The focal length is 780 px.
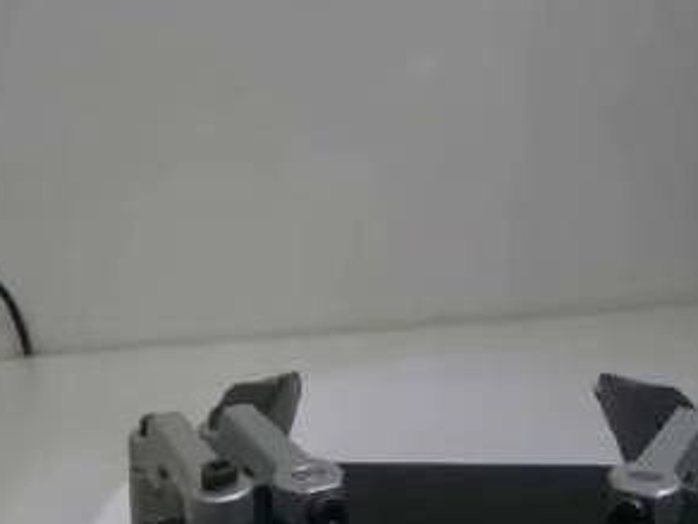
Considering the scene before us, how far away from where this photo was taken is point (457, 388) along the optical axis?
50.8 centimetres

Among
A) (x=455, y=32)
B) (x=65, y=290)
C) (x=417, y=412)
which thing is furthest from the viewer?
(x=65, y=290)

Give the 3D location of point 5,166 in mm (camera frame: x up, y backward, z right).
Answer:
(81, -672, -284)

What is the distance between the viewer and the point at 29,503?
44.3 cm

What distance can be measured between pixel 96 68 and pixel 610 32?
1.373ft

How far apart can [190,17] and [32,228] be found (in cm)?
22.3

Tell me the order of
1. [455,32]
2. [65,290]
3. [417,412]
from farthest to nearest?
[65,290]
[455,32]
[417,412]

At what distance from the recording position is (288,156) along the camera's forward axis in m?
0.65

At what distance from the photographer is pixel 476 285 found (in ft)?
2.18

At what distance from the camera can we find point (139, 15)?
24.90 inches

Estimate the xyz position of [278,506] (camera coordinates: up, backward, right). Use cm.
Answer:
(-4.5, -14.9, -1.3)

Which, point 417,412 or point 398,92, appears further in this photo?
point 398,92

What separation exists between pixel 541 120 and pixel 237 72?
25.1 centimetres

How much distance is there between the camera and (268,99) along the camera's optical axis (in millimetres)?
639

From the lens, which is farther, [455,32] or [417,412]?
[455,32]

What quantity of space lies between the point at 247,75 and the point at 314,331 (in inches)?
8.74

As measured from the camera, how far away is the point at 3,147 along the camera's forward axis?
26.30 inches

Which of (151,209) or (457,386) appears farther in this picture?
(151,209)

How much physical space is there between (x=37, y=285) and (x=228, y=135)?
0.697ft

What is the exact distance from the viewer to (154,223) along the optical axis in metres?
0.67

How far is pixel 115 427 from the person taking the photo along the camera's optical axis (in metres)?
0.53

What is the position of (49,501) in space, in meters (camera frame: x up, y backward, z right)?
(-0.127, -0.444, -0.160)

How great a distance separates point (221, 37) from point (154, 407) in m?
0.29
